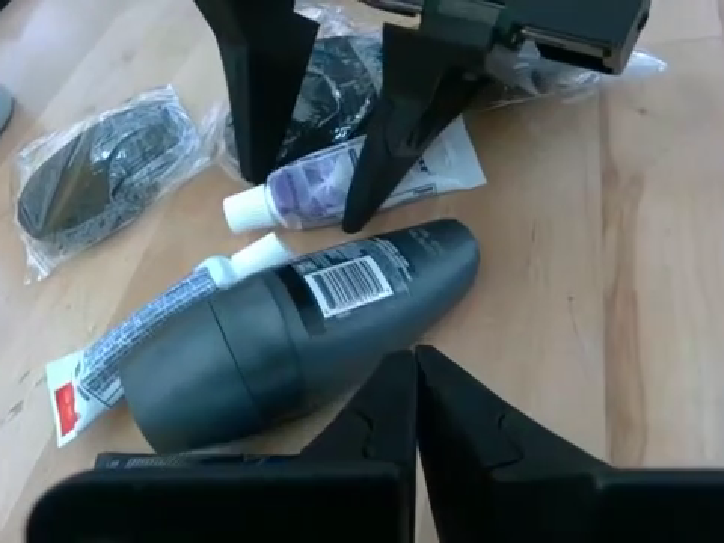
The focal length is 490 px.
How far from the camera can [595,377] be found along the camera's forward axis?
141mm

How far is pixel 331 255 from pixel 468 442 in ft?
0.302

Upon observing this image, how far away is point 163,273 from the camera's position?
0.684 ft

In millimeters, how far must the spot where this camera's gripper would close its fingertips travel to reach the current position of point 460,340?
53

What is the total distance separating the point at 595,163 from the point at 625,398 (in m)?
0.091

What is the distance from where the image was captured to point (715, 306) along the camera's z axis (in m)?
0.143

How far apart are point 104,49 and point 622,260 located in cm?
36.3

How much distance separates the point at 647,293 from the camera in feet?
0.493

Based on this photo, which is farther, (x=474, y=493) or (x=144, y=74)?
(x=144, y=74)

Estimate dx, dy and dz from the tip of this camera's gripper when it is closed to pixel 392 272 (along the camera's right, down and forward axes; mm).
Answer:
(-1, -20, 38)

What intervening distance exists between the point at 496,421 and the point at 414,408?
0.013 m

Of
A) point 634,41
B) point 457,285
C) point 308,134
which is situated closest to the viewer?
point 634,41

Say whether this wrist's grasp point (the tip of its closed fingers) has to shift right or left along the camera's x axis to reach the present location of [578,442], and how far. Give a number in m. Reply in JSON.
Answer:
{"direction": "right", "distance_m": 0.049}

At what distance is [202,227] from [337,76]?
93 mm

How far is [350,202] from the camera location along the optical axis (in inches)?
6.96

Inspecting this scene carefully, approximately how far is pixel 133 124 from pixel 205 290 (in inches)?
5.39

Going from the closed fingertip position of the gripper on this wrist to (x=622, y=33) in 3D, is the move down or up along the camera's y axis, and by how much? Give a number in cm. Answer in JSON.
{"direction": "up", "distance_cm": 7.4}

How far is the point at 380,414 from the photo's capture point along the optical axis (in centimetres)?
7.3

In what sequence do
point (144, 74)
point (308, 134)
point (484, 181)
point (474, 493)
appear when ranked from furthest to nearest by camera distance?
point (144, 74), point (308, 134), point (484, 181), point (474, 493)

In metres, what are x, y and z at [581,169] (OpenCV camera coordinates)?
(0.082, -0.038, 0.182)

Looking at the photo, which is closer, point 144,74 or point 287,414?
point 287,414

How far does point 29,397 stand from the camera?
190 millimetres

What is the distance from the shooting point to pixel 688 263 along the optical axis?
0.152 meters

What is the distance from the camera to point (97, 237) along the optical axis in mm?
229

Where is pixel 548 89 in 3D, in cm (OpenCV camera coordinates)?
(7.9, -7.7, 20.8)

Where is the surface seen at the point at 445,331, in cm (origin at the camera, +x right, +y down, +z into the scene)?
(2.8, 2.0, 16.1)

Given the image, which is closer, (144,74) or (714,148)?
(714,148)
